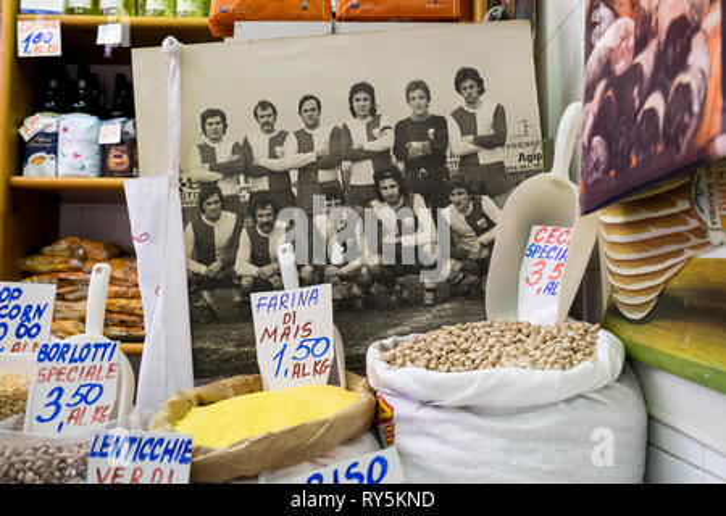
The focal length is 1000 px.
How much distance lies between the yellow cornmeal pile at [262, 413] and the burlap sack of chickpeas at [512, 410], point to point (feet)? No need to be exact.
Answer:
1 ft
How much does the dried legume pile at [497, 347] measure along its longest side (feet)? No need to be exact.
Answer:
1 ft
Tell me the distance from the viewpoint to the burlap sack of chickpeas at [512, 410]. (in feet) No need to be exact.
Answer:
4 ft
